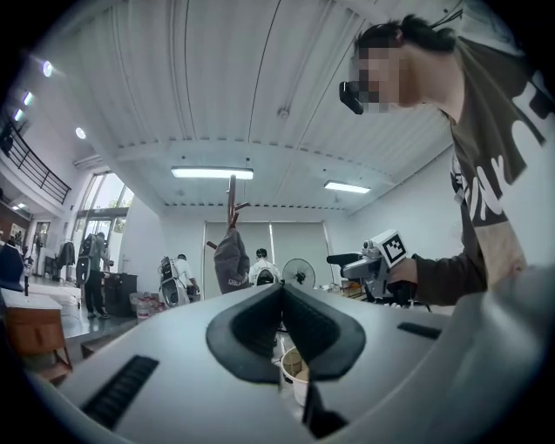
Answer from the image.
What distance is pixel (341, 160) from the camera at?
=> about 7.0 feet
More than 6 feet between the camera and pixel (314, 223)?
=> yes
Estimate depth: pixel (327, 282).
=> about 11.9 feet
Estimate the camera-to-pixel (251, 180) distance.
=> about 8.3 feet
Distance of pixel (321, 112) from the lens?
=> about 4.3 feet
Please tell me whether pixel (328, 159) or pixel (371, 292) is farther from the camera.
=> pixel (328, 159)
